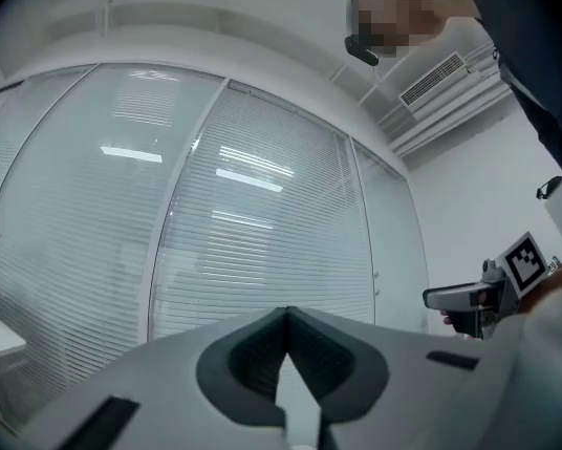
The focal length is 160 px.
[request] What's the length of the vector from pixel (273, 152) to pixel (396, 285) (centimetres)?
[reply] Looks like 121.3 cm.
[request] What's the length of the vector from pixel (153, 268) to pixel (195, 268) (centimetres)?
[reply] Looks like 13.4 cm.
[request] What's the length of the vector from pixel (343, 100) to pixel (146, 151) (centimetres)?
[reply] Looks like 204.8 cm.
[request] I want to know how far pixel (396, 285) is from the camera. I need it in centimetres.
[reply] The depth is 95.0 cm.
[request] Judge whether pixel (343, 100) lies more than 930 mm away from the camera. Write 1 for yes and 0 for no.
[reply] 1
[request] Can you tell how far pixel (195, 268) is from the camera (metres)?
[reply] Estimated at 0.474 m.
